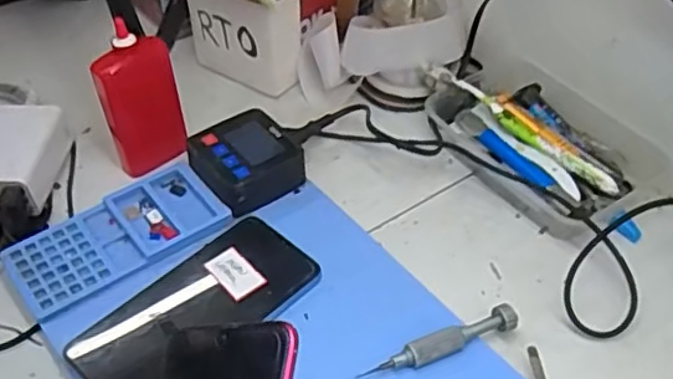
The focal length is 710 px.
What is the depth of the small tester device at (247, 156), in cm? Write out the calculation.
Edge pixels: (205, 184), (294, 140)
Physical span ~ 7.6 cm
Span in the image = sqrt((294 - 205)**2 + (184 - 140)**2) = 99 px
Distance from the camera = focal length * physical span / span in the image = 710 * 7.6 / 99 = 54.5 cm
